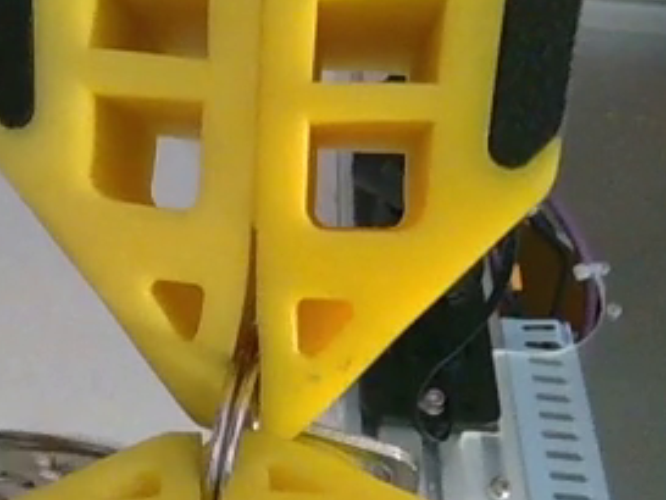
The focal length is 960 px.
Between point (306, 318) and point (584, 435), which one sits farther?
point (584, 435)

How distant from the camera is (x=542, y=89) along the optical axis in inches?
3.13

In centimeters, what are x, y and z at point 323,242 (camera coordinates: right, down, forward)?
(-0.1, -0.1, 8.4)

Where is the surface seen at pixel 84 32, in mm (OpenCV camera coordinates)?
(-21, -18, 78)

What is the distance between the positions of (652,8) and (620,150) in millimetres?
175

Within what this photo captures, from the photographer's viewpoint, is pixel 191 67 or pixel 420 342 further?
pixel 420 342

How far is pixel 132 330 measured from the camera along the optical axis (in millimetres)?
88

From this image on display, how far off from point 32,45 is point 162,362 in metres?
0.03

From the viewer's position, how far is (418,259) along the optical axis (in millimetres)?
85

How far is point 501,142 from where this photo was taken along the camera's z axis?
0.08 m

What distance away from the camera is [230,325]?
0.09 m

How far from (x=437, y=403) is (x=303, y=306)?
43.1cm

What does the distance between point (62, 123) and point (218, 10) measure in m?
0.02

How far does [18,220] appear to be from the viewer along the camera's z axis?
1.822ft

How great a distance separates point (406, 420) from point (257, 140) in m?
0.43

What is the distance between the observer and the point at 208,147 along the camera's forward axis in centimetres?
8.1

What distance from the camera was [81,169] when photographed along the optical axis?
0.08 m

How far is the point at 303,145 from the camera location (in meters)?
0.08

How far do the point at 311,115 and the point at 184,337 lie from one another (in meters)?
0.02

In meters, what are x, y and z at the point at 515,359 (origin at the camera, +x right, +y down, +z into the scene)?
(0.096, 0.057, 0.544)
